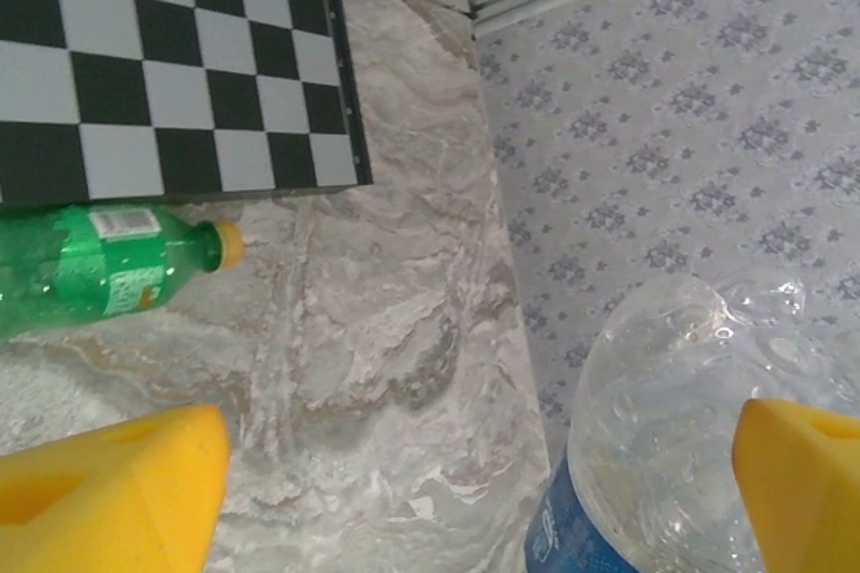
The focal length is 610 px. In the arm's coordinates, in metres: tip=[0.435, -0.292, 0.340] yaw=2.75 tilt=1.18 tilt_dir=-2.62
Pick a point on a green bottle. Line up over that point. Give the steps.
Green bottle: at (77, 278)
Going straight down, the gripper lands: left of the picture
Gap right in the picture ≈ 0.038 m
Gap up in the picture ≈ 0.072 m
Picture right, in the arm's axes = (cos(yaw), sin(yaw)) = (cos(2.75), sin(2.75)) = (-0.924, 0.382)
Picture up, in the arm's axes = (-sin(yaw), cos(yaw)) = (-0.382, -0.924)
Move = gap right · picture right + gap up · picture up = 0.038 · (-0.924, 0.382) + 0.072 · (-0.382, -0.924) = (-0.063, -0.052) m
Goal = tip + move = (0.435, -0.292) + (-0.063, -0.052) = (0.372, -0.344) m
Distance to move = √((-0.063)² + (-0.052)²) = 0.082 m
Lined up to begin with (within 0.02 m)? 0.082 ≥ 0.02, so no
